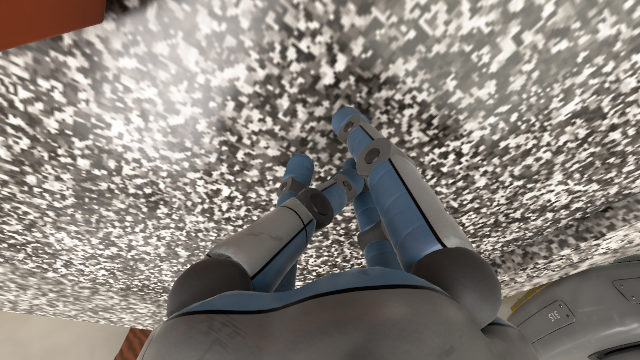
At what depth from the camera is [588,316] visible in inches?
11.72

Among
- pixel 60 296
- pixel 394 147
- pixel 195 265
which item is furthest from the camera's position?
pixel 60 296

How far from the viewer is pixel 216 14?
10.7 centimetres

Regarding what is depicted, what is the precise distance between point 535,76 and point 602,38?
3.0 centimetres

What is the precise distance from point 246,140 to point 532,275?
33.5cm

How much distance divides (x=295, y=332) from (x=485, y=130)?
176 millimetres

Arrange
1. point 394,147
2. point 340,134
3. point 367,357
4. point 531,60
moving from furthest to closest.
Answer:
point 531,60, point 340,134, point 394,147, point 367,357

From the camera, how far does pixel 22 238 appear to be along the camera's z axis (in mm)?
211

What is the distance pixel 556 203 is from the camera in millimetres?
210

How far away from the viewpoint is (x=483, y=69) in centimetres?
12.9

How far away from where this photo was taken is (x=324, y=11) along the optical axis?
10.8 cm

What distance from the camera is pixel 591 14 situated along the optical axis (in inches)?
4.47

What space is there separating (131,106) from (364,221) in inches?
5.70

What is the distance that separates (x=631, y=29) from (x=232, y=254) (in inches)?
8.28

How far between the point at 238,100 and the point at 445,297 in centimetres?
13.5

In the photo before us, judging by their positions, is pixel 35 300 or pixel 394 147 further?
pixel 35 300

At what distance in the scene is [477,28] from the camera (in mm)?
115

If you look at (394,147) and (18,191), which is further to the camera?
(18,191)

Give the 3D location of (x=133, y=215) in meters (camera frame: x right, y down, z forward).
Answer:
(-0.156, 0.030, 0.197)

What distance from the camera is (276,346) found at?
0.03m

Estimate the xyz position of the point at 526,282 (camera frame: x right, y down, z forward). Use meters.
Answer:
(0.243, 0.121, 0.276)

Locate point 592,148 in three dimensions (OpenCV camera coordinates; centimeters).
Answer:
(19.7, -2.3, 17.0)
